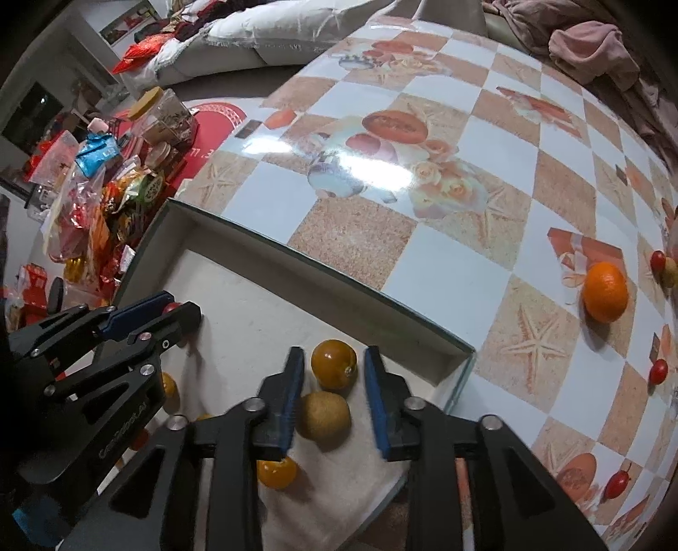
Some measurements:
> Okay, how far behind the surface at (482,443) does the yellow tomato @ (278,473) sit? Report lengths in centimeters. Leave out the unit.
5.3
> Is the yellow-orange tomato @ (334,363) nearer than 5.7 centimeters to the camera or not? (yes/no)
No
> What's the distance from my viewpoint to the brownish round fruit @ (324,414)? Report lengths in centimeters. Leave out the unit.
10.7
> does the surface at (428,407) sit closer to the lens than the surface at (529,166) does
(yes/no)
Yes
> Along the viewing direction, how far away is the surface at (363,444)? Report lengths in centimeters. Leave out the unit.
12.0
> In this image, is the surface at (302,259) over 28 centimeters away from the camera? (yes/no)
No
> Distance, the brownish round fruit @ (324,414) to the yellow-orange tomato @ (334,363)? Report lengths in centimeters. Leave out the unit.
2.4
